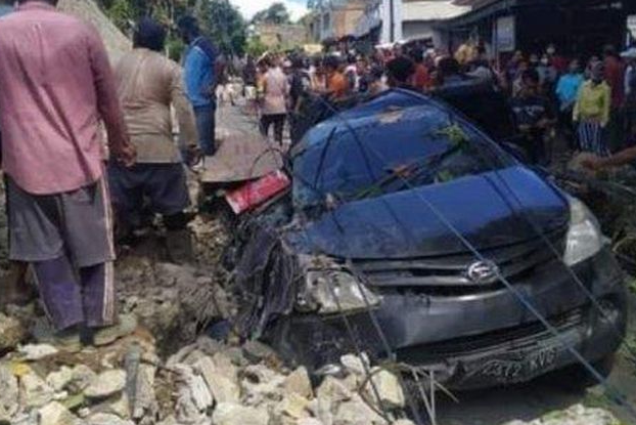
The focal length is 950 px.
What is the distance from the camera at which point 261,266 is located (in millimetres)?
5098

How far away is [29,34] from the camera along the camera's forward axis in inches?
156

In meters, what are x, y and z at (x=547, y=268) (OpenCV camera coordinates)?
(1.12, 0.28, 4.69)

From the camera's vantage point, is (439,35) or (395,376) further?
(439,35)

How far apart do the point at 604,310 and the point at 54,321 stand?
8.73ft

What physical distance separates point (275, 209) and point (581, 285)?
6.55 feet

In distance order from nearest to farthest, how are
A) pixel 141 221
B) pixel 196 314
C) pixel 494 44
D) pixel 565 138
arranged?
pixel 196 314
pixel 141 221
pixel 565 138
pixel 494 44

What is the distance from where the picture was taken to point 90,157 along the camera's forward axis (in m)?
4.16

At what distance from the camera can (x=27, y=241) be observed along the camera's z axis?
13.6ft

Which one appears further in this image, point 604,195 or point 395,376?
point 604,195

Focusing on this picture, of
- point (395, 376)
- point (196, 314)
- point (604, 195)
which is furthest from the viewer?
point (604, 195)

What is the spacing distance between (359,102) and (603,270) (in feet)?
10.4

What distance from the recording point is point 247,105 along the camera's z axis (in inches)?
1023

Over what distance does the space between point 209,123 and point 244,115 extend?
1403cm

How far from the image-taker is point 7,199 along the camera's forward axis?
4.22 meters

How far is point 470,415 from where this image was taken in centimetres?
469

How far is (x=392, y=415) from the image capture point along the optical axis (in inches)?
158

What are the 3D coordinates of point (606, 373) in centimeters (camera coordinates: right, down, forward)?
(149, 83, 493)

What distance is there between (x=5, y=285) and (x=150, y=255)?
1.26 m

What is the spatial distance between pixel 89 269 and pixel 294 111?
11.8 m

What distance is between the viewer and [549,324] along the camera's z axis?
179 inches

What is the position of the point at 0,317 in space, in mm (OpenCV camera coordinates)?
(-1466, 486, 4388)

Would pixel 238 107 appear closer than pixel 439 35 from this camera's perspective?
Yes
